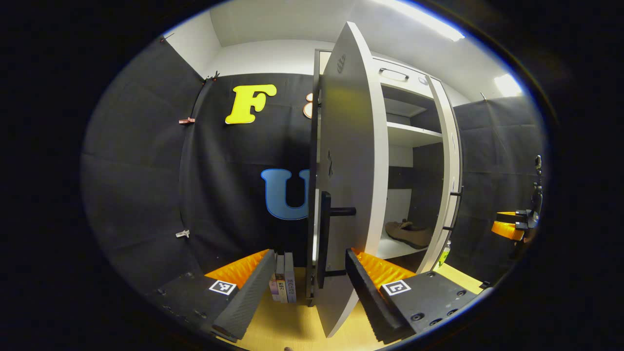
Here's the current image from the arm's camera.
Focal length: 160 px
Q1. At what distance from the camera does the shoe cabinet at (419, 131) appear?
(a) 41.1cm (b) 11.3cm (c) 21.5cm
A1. a

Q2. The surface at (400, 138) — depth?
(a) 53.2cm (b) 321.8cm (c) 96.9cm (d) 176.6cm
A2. a

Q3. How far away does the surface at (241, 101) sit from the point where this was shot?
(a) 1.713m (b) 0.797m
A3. b

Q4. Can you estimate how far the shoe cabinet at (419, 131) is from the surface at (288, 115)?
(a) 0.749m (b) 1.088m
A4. a

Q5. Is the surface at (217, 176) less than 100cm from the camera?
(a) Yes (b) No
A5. a

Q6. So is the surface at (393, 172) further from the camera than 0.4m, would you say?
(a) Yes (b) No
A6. a

